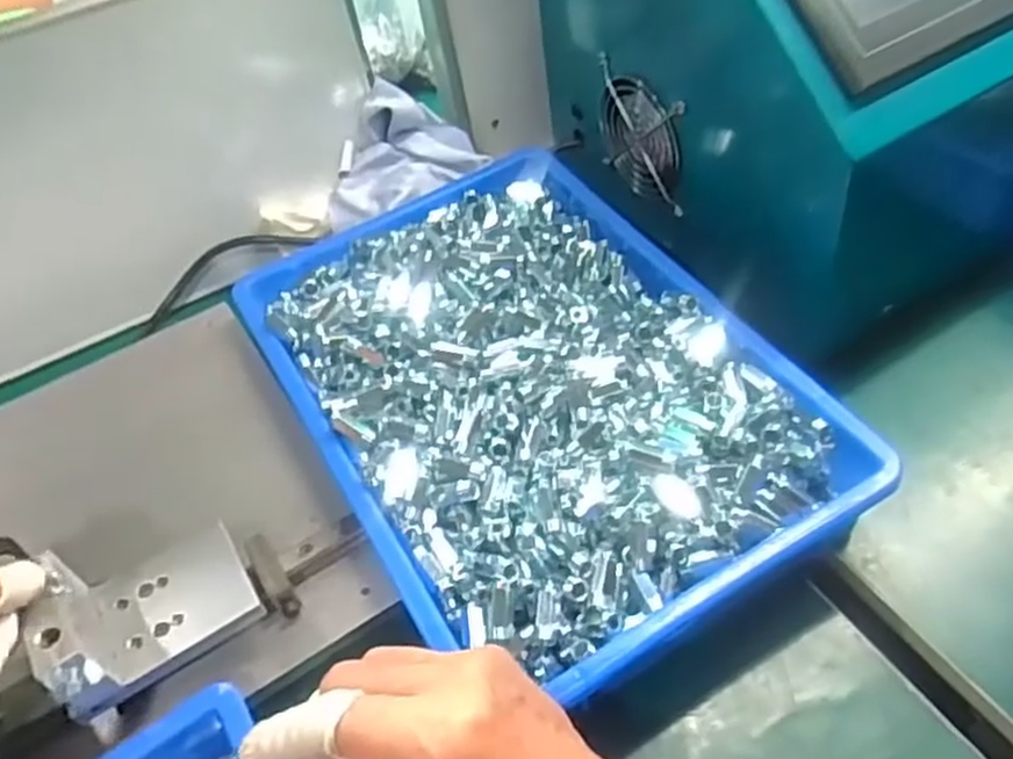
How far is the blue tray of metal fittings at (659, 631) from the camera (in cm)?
51.2
